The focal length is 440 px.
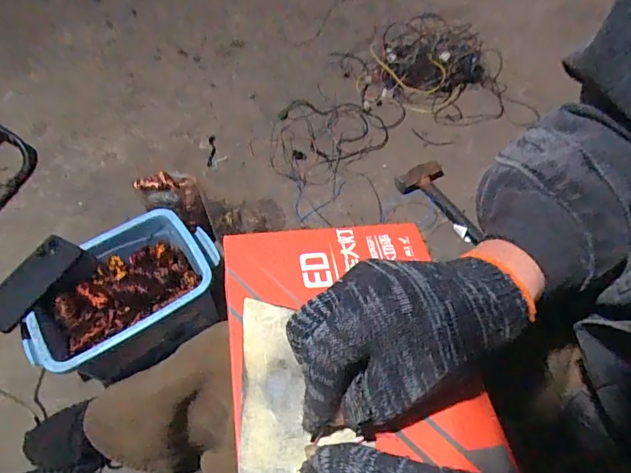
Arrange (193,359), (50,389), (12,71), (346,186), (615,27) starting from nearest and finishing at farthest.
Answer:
(615,27), (193,359), (50,389), (346,186), (12,71)

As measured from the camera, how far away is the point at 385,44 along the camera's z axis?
104.9 centimetres

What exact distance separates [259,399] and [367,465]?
0.237ft

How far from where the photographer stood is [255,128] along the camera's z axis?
1.00 metres

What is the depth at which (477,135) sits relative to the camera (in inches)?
39.11

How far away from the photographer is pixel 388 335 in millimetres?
217

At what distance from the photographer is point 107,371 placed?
2.307 feet

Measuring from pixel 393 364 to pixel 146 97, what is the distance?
1.06m

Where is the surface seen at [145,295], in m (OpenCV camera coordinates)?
(-0.262, 0.092, 0.684)

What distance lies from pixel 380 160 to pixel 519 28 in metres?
0.61

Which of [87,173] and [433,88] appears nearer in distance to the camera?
[87,173]

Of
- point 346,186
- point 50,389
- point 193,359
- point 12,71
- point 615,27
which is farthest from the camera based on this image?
point 12,71

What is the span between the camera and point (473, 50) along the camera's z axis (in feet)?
3.54

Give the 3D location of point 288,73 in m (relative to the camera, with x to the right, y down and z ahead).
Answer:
(-0.069, -0.420, 1.138)

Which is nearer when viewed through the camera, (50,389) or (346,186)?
(50,389)

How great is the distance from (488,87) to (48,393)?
1106 millimetres

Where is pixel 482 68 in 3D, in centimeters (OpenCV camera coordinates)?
(40.5, -40.8, 107.4)

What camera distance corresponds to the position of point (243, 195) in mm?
896

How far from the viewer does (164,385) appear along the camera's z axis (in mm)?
440

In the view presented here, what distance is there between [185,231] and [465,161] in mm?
608

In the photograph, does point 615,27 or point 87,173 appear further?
point 87,173

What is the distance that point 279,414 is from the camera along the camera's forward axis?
0.809 feet

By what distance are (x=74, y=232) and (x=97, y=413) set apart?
1.594 feet
